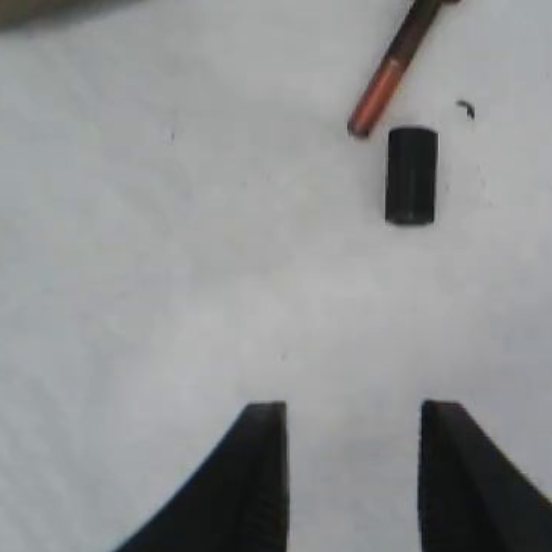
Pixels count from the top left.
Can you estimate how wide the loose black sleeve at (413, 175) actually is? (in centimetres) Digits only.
1.7
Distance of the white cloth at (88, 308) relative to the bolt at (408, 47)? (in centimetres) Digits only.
13.8
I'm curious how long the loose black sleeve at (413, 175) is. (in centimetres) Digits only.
3.3
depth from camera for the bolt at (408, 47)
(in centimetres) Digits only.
25.9
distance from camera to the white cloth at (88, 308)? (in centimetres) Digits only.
23.7
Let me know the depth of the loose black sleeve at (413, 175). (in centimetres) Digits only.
25.2
